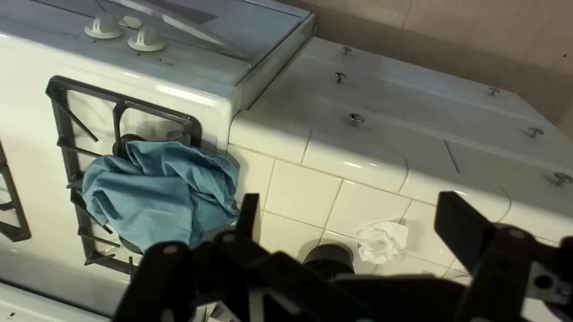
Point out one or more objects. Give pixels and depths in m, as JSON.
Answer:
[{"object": "rumpled blue cloth", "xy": [156, 201], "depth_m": 0.512}, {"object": "white stove", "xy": [26, 116], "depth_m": 0.569}, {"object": "crumpled white tissue", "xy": [381, 243], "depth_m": 0.565}, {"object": "small round black cup", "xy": [329, 256], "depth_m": 0.587}]

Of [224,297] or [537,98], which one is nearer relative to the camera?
[224,297]

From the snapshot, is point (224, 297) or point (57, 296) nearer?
point (224, 297)

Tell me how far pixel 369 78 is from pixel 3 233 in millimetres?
930

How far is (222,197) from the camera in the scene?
53.4cm

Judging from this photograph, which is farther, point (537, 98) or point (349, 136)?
point (537, 98)

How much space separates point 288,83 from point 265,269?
24.70 inches

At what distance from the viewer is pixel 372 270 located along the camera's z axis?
2.037 ft

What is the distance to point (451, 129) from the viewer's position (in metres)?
0.671

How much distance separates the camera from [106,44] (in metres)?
0.526

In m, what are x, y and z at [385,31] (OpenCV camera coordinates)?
(0.364, -0.499, 1.241)

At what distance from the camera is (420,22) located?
3.958 feet

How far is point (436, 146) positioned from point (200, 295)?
1.850ft

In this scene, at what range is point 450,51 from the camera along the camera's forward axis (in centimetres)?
123.7

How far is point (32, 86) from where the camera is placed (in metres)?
0.533

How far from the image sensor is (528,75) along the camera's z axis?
1.221m

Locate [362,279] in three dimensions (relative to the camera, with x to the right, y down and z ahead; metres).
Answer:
(0.022, 0.035, 0.097)

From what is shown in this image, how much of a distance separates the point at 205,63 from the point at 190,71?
36 millimetres
